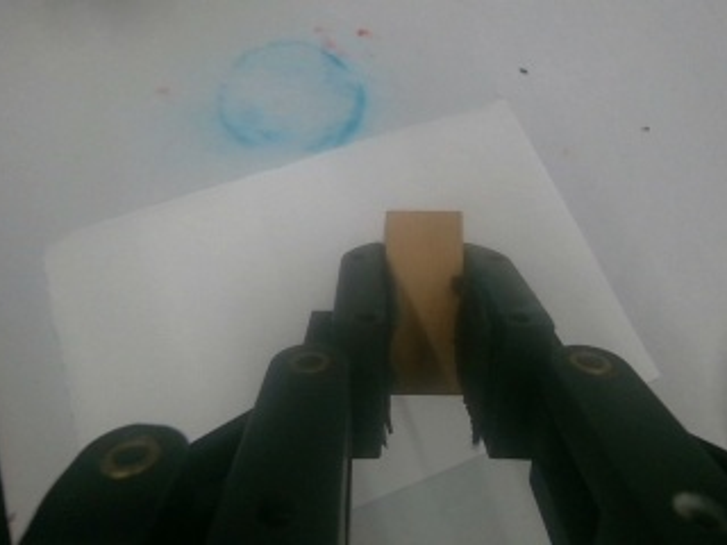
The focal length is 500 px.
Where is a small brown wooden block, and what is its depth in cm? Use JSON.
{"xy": [423, 232], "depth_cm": 9.6}
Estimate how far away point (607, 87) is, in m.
0.169
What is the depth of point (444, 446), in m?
0.129
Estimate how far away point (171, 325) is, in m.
0.137
